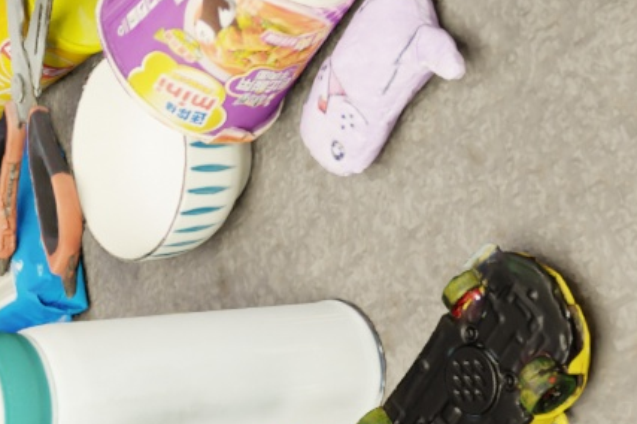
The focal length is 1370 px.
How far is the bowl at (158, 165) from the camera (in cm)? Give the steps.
Edges: (79, 99), (242, 194)
Physical size ≈ 10.4 cm
Apparent size = √((242 − 79)² + (194 − 99)²) = 189 px
Distance from the camera = focal length × physical size ÷ apparent size = 1370 × 10.4 ÷ 189 = 75.4 cm
